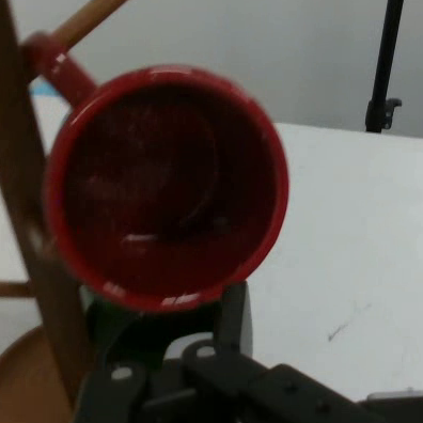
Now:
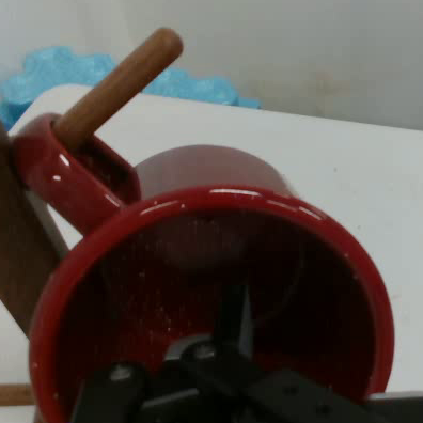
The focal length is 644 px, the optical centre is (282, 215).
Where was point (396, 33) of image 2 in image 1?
[267, 58]
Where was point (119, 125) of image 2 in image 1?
hidden
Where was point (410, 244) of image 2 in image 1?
[292, 207]
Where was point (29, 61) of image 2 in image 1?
out of view
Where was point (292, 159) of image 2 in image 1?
hidden
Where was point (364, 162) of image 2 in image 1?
hidden
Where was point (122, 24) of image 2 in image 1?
hidden
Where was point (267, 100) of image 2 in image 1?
hidden
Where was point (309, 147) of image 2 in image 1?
hidden
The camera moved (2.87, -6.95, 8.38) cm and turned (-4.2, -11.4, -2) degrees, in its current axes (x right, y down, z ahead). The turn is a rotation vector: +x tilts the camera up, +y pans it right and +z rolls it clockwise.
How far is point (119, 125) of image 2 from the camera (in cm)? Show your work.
Match in image 1: hidden, so can't triangulate
Estimated depth ≈ 60.7 cm
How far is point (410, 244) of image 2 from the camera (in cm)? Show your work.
Match in image 1: (292, 207)
Lens distortion: small
Without the rotation = (292, 207) rotated by (4.2, 11.4, 2) degrees = (424, 161)
Disparity in y = 161 − 244 = -83 px
Pixels from centre = 161 − 215 = -54 px
Depth = (focal length × move down − pixels from centre × move ahead) / disparity = (644 × (-6.95) − (-54) × 8.38) / (-83) = (-4475.8 − (-452.52)) / (-83) = -4023.28 / (-83) = 48.5 cm
